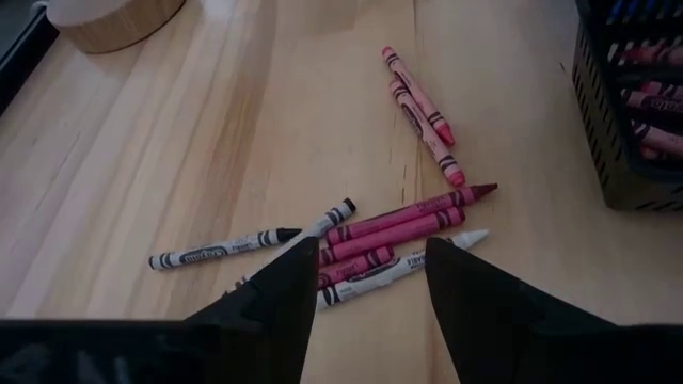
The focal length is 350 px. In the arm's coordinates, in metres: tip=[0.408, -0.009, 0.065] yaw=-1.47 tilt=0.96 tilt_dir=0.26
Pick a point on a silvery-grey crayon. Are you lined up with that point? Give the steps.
Silvery-grey crayon: at (269, 238)
Going straight down, the gripper lands at: (396, 311)
Offset right in the picture ≈ -0.065 m
Offset up in the picture ≈ 0.041 m
Picture right, in the arm's axes = (cos(yaw), sin(yaw)) = (cos(-1.47), sin(-1.47)) = (0.101, -0.995)
Picture up, in the arm's axes = (-sin(yaw), cos(yaw)) = (0.995, 0.101)
Move = offset right × picture right + offset up × picture up = -0.065 × (0.101, -0.995) + 0.041 × (0.995, 0.101) = (0.034, 0.069) m
Target = tip + move = (0.408, -0.009) + (0.034, 0.069) = (0.442, 0.060) m
Length of the move = √(0.034² + 0.069²) = 0.077 m
Lined up (within 0.02 m)? 0.077 ≥ 0.02, so no
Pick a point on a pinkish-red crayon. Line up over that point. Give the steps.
Pinkish-red crayon: at (461, 197)
Going straight down, the gripper lands at: (396, 311)
Offset right in the picture ≈ 0.038 m
Offset up in the picture ≈ 0.051 m
Picture right, in the arm's axes = (cos(yaw), sin(yaw)) = (cos(-1.47), sin(-1.47)) = (0.101, -0.995)
Picture up, in the arm's axes = (-sin(yaw), cos(yaw)) = (0.995, 0.101)
Move = offset right × picture right + offset up × picture up = 0.038 × (0.101, -0.995) + 0.051 × (0.995, 0.101) = (0.055, -0.033) m
Target = tip + move = (0.408, -0.009) + (0.055, -0.033) = (0.463, -0.042) m
Length of the move = √(0.055² + (-0.033)²) = 0.064 m
Lined up before moving (within 0.02 m)? 0.064 ≥ 0.02, so no
